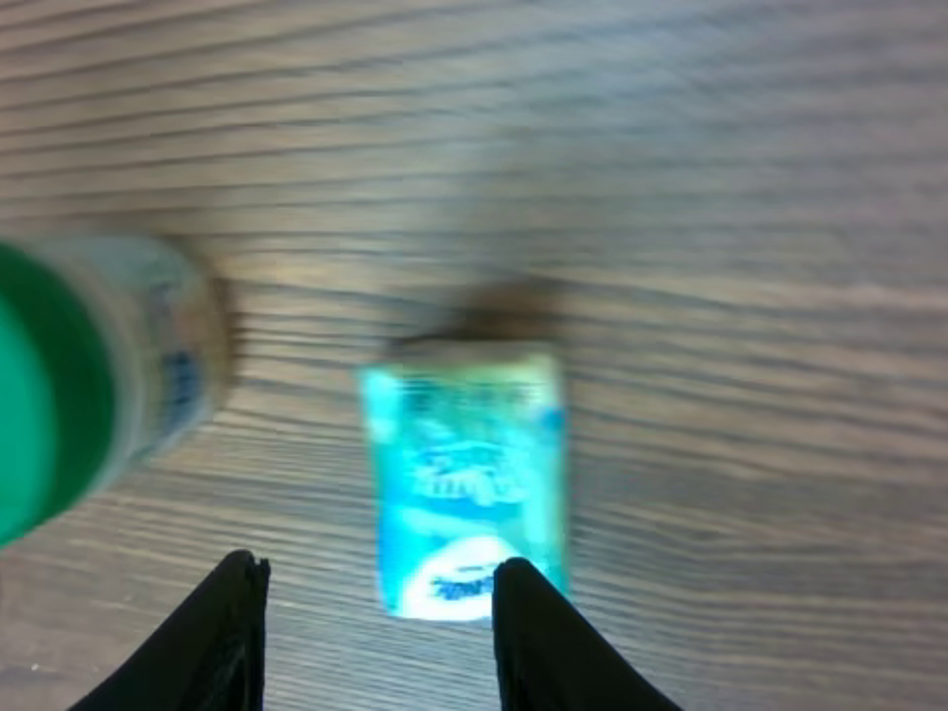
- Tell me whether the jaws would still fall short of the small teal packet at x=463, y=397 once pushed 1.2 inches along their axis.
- Yes.
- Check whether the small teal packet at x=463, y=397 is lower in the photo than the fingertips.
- No.
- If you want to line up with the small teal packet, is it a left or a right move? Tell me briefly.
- Should be right.
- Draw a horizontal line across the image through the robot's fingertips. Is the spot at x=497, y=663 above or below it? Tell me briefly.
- The spot at x=497, y=663 appears below the robot's fingertips in the image.
